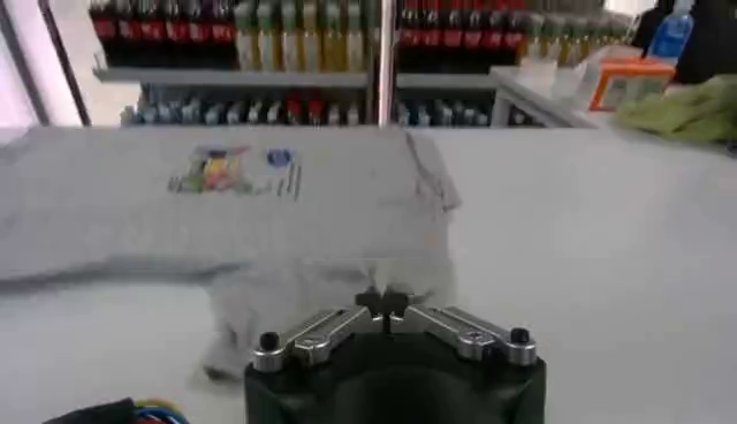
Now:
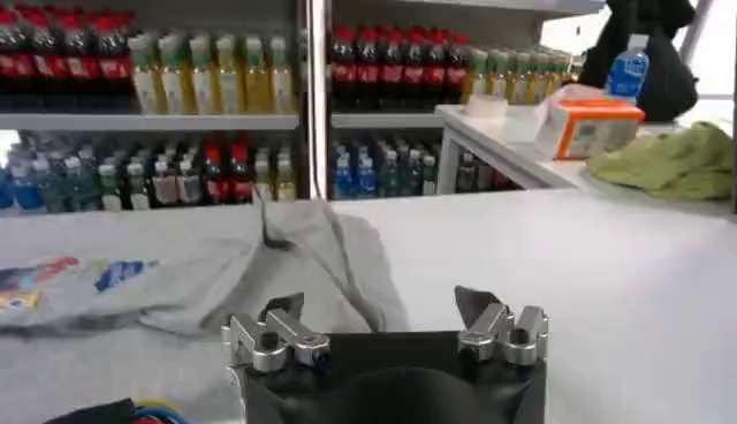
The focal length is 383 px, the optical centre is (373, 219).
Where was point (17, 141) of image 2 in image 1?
[141, 94]
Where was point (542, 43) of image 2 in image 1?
[606, 6]
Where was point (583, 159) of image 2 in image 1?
[614, 110]
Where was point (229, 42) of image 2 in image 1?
[313, 8]
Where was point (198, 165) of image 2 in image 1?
[282, 116]
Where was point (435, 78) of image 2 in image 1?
[493, 42]
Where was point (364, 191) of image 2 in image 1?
hidden
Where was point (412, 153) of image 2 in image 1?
[467, 113]
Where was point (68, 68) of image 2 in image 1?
[188, 33]
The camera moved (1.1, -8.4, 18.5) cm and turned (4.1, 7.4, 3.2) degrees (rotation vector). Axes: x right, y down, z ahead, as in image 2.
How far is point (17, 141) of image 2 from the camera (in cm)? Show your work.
In image 1: (141, 94)
Lens distortion: small
With the camera's turn undone = (141, 94) rotated by (-4.1, -7.4, -3.2) degrees = (66, 129)
Shift in x = 66 - 17 = 49 px
Pixels from centre = 66 - 373 = -307 px
Depth = (focal length × move right - pixels from centre × move ahead) / shift = (383 × 1.1 - (-307) × 18.5) / 49 = (421.3 - (-5679.5)) / 49 = 6100.8 / 49 = 124.5 cm
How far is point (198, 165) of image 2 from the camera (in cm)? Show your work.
In image 1: (282, 116)
Lens distortion: small
With the camera's turn undone = (282, 116) rotated by (-4.1, -7.4, -3.2) degrees = (225, 148)
Shift in x = 225 - 198 = 27 px
Pixels from centre = 225 - 373 = -148 px
Depth = (focal length × move right - pixels from centre × move ahead) / shift = (383 × 1.1 - (-148) × 18.5) / 27 = (421.3 - (-2738)) / 27 = 3159.3 / 27 = 117.0 cm
